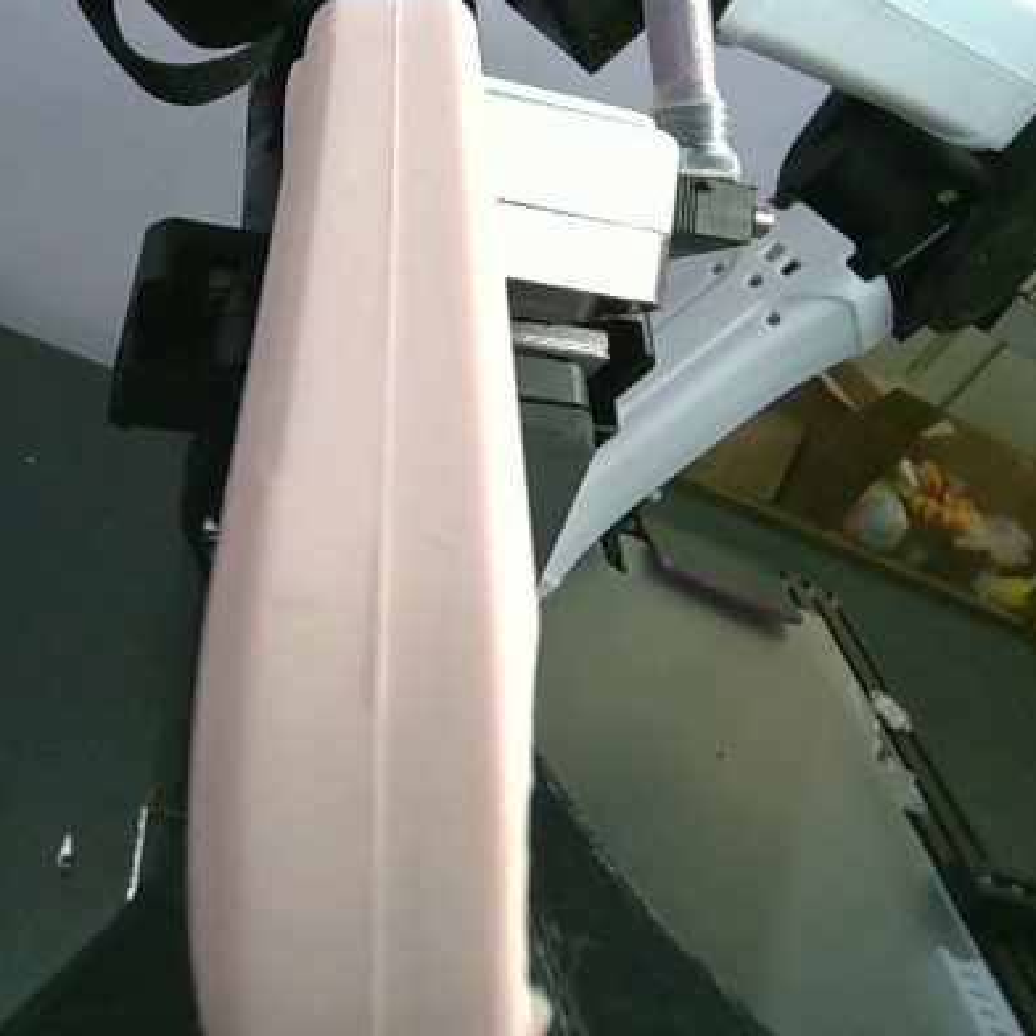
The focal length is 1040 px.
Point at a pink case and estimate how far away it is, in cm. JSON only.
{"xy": [368, 640], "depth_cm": 6.3}
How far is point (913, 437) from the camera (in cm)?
313.8
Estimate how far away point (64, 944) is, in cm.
38.0
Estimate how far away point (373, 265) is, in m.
0.08
